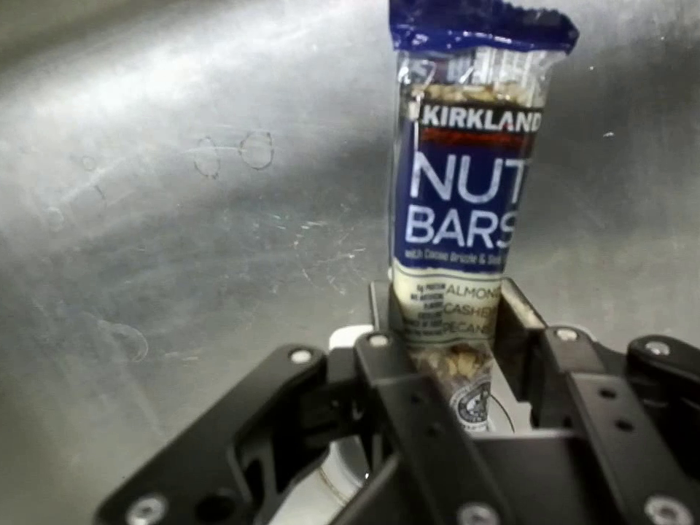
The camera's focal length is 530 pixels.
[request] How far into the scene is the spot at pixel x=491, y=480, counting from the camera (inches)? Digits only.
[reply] 3.0
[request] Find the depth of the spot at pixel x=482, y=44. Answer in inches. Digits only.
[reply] 4.5
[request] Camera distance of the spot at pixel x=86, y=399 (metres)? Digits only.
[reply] 0.289
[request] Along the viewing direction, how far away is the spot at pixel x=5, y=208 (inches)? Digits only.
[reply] 9.9
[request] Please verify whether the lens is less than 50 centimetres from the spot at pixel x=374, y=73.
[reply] Yes.
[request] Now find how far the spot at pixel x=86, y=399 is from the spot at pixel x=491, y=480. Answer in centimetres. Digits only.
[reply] 27.2
